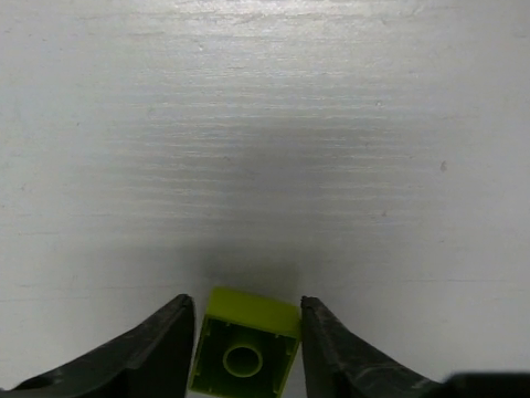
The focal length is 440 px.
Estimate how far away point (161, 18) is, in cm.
12.4
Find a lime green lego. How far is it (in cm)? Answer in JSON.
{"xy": [250, 336], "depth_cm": 14.5}
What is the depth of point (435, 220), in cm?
14.6
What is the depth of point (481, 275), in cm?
15.4
